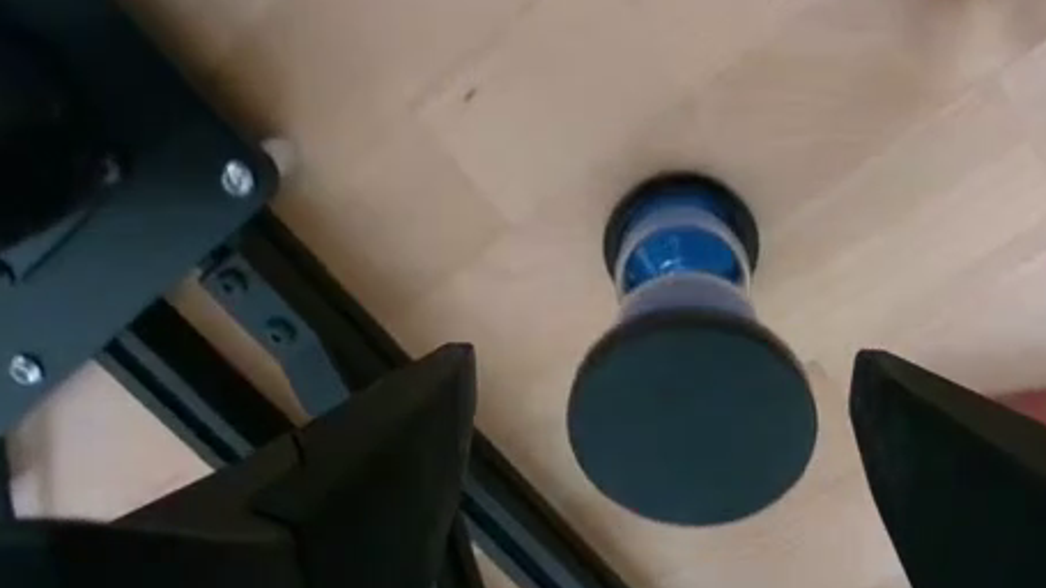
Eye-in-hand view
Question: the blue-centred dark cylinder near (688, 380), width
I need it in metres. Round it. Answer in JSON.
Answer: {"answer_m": 0.04}

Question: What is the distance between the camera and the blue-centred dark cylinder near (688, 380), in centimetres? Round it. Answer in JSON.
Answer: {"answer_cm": 13}

